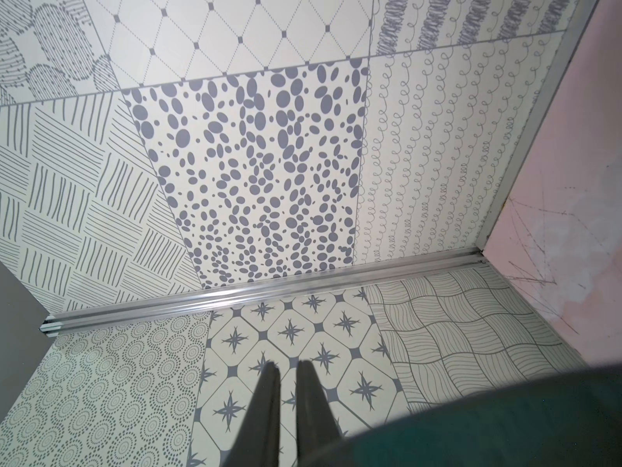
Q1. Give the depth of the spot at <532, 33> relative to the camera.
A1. The image puts the spot at <532, 33> at a depth of 382 millimeters.

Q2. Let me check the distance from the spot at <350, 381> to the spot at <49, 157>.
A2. In the real scene, the spot at <350, 381> and the spot at <49, 157> are separated by 573 millimeters, point to point.

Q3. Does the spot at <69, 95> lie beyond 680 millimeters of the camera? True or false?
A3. False.

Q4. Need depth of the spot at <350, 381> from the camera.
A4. The distance from the camera to the spot at <350, 381> is 448 millimeters.

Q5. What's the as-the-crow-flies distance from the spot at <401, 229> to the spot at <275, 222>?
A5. Straight-line distance, the spot at <401, 229> to the spot at <275, 222>: 262 millimeters.

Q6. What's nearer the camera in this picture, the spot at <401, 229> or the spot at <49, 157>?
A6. Of the spot at <401, 229> and the spot at <49, 157>, the one in front from the camera's view is the spot at <49, 157>.

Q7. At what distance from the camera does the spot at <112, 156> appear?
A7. The camera depth at the spot at <112, 156> is 370 millimeters.

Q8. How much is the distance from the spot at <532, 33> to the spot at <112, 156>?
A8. The direct distance between the spot at <532, 33> and the spot at <112, 156> works out to 622 millimeters.

